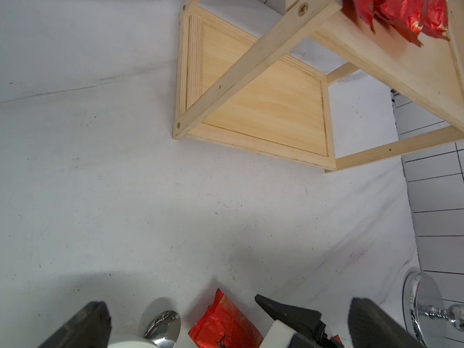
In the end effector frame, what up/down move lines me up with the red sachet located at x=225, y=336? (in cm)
19.4 cm down
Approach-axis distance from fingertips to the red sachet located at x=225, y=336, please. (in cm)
10.9 cm
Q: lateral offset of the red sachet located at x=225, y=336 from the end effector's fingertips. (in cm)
0.4 cm to the right
